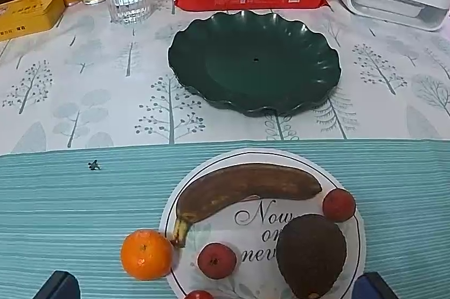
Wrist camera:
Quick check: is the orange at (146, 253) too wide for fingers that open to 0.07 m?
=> no
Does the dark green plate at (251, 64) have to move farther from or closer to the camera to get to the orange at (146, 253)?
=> closer
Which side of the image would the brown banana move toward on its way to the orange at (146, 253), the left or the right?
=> left
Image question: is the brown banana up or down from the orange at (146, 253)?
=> up
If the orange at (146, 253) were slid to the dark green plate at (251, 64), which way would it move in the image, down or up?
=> up
